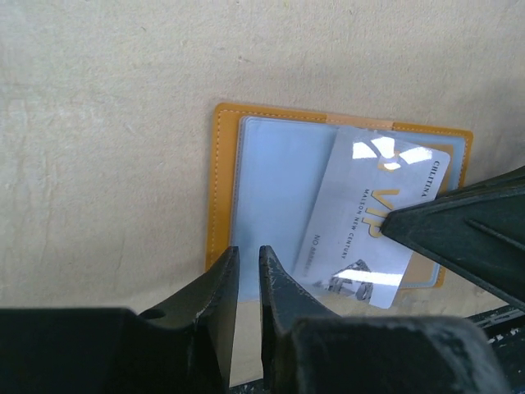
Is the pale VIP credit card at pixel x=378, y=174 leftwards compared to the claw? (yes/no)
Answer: No
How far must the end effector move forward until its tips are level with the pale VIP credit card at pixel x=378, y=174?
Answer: About 1.8 inches
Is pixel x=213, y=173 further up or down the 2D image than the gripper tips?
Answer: Up
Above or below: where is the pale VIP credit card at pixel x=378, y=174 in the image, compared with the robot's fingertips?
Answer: Above
